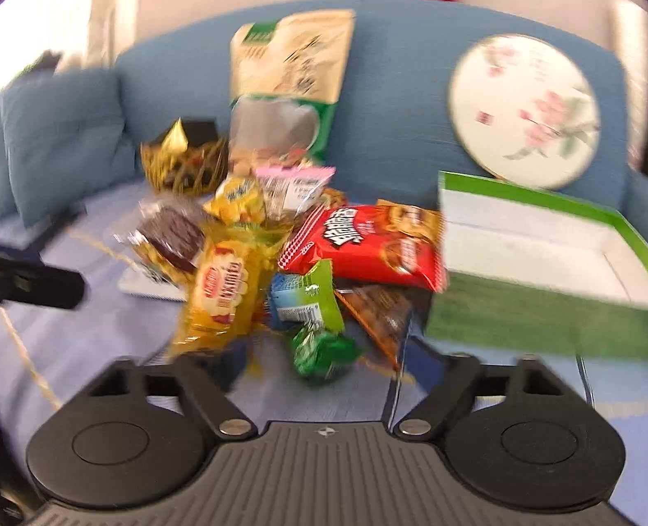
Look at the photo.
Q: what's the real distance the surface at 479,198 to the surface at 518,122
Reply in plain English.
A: 11.4 centimetres
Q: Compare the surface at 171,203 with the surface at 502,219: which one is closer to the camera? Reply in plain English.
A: That would be the surface at 171,203.
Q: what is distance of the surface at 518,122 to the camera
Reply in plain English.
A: Looks like 29.2 centimetres.
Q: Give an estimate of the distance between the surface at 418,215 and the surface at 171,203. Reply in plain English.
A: About 20.7 centimetres, straight-line.
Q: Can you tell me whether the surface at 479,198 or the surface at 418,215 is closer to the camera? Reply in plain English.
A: The closer one is the surface at 418,215.
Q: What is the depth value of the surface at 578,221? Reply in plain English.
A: It's 30.0 centimetres away.
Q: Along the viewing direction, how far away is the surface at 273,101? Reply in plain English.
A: Roughly 35.6 centimetres.
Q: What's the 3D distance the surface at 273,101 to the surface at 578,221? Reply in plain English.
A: Just about 43.6 centimetres.
